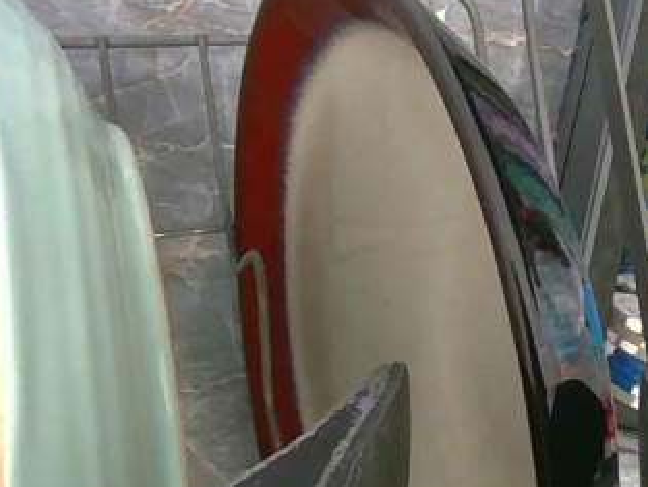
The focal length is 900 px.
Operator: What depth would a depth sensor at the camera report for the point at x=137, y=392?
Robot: 13.9 centimeters
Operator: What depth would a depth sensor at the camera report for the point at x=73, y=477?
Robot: 12.0 centimeters
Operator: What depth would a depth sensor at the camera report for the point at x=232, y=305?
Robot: 32.1 centimeters
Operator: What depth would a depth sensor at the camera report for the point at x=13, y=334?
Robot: 11.7 centimeters
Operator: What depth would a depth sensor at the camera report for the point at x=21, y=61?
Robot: 14.6 centimeters
